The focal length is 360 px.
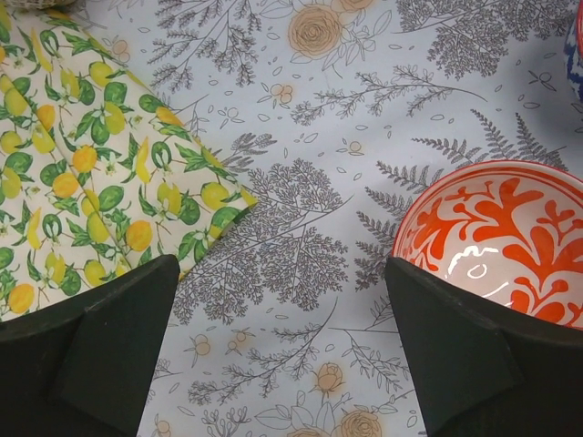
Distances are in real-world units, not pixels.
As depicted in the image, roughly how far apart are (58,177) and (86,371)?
0.803ft

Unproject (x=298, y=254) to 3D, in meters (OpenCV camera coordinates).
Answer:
(0.010, 0.023, 0.253)

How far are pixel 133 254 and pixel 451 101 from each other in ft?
0.831

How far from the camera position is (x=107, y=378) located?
93mm

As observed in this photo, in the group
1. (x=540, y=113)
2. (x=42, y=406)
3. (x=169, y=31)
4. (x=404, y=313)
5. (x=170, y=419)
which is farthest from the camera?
(x=169, y=31)

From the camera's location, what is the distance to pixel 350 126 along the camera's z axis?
0.253 meters

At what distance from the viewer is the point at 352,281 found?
24.6 centimetres

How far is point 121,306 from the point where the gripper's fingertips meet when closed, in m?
0.066

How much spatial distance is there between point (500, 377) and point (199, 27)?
296 millimetres

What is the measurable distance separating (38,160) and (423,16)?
0.312 m

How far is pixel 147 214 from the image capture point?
0.873 ft

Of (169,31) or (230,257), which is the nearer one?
(230,257)

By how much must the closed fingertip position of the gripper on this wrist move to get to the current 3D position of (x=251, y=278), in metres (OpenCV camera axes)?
(-0.022, 0.022, 0.108)

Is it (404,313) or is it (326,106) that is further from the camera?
(326,106)

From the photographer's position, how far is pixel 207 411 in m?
0.256

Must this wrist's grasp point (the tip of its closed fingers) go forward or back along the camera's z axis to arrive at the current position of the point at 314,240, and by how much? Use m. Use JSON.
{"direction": "forward", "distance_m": 0.102}

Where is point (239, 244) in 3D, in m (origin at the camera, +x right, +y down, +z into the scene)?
(-0.033, 0.016, 0.260)

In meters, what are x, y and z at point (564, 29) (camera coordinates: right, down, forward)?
(0.186, -0.127, 0.234)

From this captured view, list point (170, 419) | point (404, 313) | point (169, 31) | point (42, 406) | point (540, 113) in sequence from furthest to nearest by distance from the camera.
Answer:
1. point (169, 31)
2. point (170, 419)
3. point (540, 113)
4. point (404, 313)
5. point (42, 406)

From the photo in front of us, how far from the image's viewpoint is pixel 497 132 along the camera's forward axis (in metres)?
0.237

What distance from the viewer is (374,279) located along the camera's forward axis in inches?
9.58

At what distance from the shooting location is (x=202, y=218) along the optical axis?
0.827 feet

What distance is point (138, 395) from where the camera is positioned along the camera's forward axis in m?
0.113

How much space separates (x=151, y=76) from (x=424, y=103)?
207mm

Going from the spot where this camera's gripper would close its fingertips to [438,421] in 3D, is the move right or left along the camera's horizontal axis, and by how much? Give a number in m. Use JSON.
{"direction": "right", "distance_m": 0.045}

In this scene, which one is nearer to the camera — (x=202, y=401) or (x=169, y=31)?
(x=202, y=401)

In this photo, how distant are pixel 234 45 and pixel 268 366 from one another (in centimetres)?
23.8
